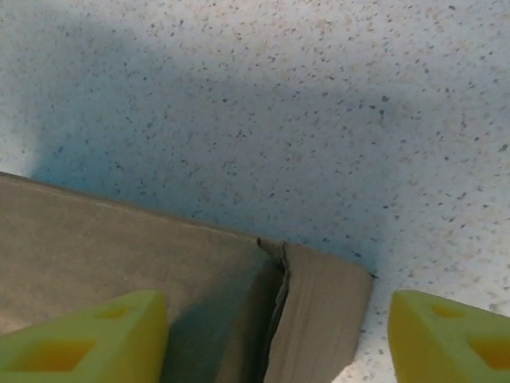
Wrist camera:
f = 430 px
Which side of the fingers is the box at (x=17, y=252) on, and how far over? Left 0.078 m.
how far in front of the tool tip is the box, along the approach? Around 0.033 m.
